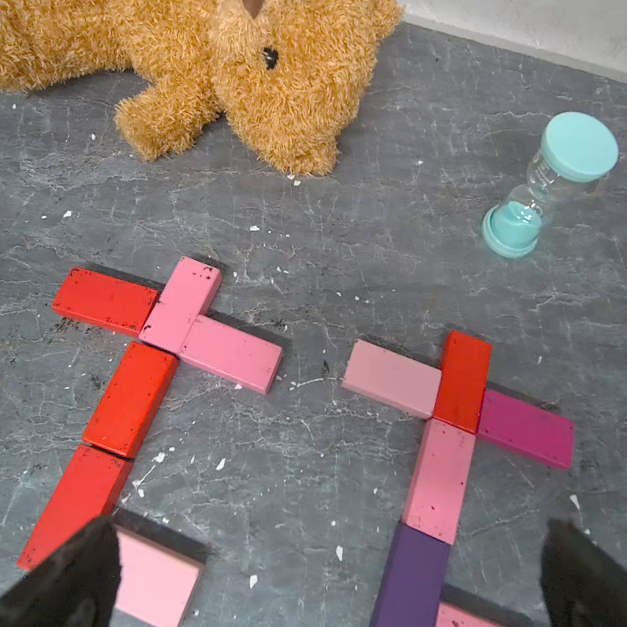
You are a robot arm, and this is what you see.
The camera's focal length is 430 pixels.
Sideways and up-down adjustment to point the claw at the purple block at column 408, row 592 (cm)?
3.8 centimeters to the right / 15.1 centimeters down
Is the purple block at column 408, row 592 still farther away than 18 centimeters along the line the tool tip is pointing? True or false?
False
